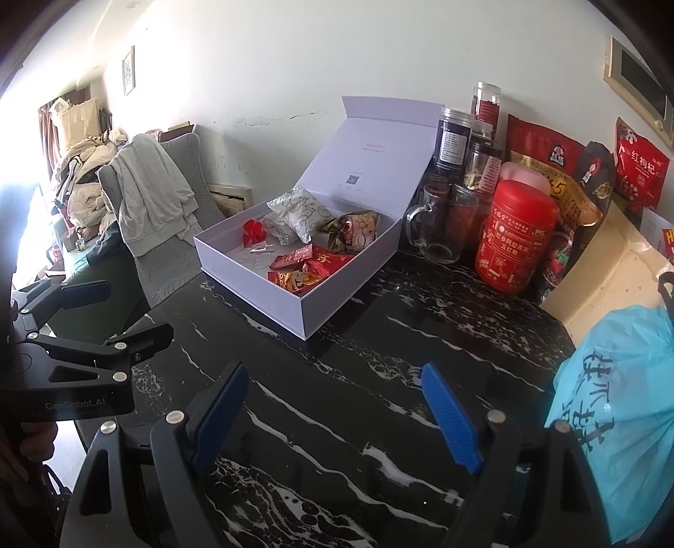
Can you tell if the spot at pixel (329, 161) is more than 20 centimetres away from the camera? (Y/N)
Y.

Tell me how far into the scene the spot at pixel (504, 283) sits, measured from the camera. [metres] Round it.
Close to 0.32 metres.

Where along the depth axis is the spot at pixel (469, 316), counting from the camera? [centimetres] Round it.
Roughly 30 centimetres from the viewpoint.

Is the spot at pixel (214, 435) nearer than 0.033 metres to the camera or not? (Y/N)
N.

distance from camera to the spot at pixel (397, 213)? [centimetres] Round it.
I'd say 38 centimetres.

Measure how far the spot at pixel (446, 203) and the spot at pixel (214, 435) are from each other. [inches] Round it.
My estimate is 14 inches.

